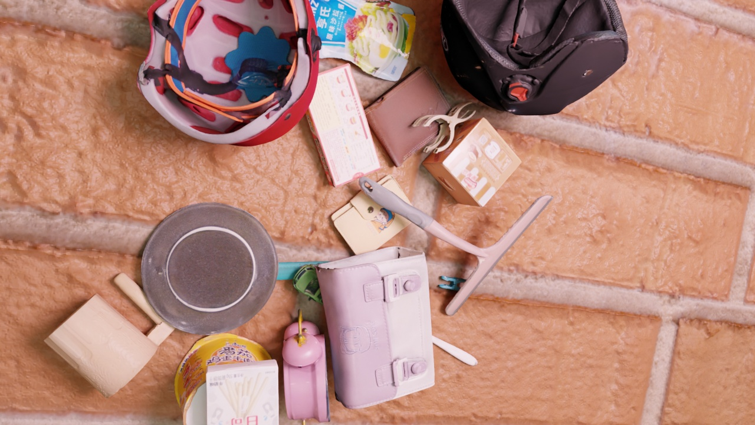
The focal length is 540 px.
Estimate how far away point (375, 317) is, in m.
0.70
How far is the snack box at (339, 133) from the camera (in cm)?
76.0
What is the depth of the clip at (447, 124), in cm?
79.6
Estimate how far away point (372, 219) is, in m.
0.79
